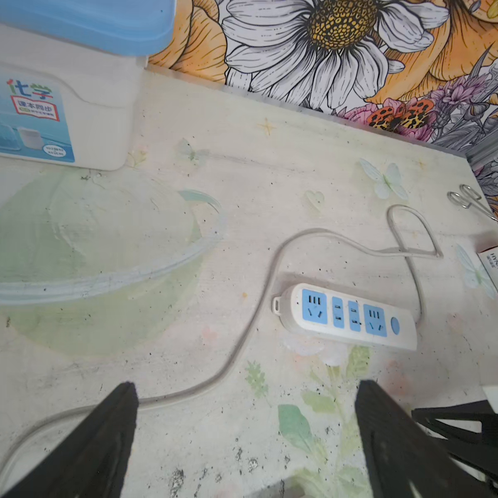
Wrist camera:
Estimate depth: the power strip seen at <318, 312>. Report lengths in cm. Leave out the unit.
32.5
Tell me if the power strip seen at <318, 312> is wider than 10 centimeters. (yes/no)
No
